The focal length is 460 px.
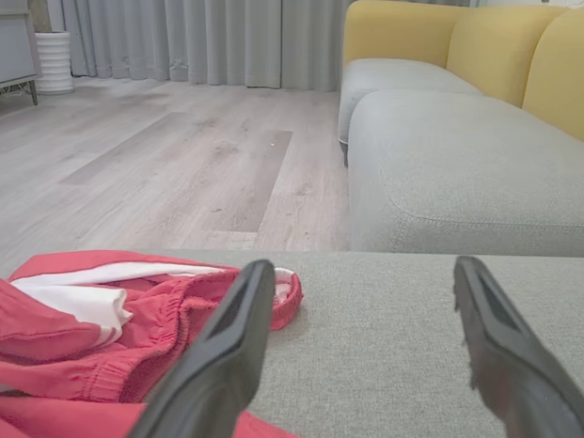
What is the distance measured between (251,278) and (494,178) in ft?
2.356

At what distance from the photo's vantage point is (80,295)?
1.031 feet

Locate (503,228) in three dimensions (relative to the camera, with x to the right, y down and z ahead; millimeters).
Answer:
(310, 14, 641)

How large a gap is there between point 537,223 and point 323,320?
0.449m

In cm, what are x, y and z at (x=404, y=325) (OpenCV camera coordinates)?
(8.6, 8.2, 34.2)

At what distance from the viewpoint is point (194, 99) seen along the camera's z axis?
124.73 inches

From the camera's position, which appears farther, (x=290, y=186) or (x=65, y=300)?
(x=290, y=186)

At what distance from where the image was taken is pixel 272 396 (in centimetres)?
28.5

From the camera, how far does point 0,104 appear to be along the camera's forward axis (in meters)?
2.843

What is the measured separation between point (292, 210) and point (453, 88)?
2.629ft

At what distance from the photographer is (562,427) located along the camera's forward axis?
0.195 feet

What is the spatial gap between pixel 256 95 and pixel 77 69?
4.796 feet

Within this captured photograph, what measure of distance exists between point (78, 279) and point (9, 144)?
6.777ft

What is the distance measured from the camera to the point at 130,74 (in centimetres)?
381.6

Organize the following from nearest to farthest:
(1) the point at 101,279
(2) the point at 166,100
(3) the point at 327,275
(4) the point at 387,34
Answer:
(1) the point at 101,279 → (3) the point at 327,275 → (4) the point at 387,34 → (2) the point at 166,100

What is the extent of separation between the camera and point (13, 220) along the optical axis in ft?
4.698

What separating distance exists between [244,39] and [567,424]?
3.887 m

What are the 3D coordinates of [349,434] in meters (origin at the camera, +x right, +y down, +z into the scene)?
(0.032, 0.122, 0.254)

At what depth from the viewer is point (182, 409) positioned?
7.1 centimetres

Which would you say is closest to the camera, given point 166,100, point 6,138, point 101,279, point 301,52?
point 101,279

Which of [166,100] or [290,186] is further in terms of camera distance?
[166,100]

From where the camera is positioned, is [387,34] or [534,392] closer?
[534,392]

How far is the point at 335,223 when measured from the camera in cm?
142.8
